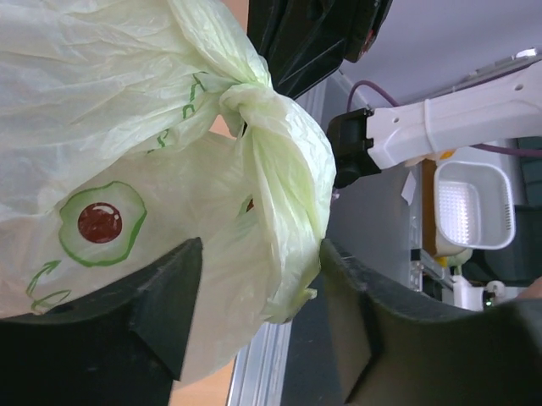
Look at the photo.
Input: What's the distance to the loose handle strip at pixel (292, 211) from the camera position? Answer in metres.
Output: 0.141
Input: What's the distance to the surface at (483, 96) from the camera position? Answer in metres.
Output: 0.341
Input: What's the distance to the surface at (113, 267) from the camera position? Answer in metres.
Output: 0.188
Input: What's the distance to the surface at (400, 194) from the camera position? Answer in metres.
Output: 0.873
Input: What's the distance to the surface at (284, 288) from the camera position? Answer in metres.
Output: 0.138
Input: What's the distance to the surface at (425, 131) from the camera position? Answer in metres.
Output: 0.370
